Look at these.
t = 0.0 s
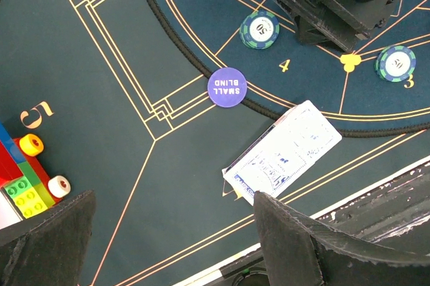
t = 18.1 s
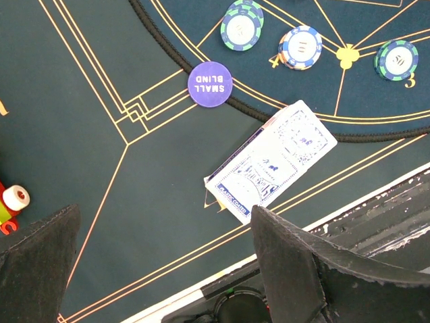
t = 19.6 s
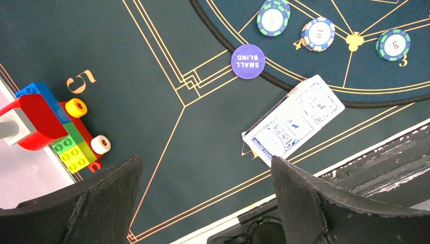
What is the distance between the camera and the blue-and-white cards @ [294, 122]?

30.3 centimetres

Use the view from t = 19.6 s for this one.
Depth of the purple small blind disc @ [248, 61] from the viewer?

30.1 centimetres

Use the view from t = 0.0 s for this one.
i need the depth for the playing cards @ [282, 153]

32.1 centimetres

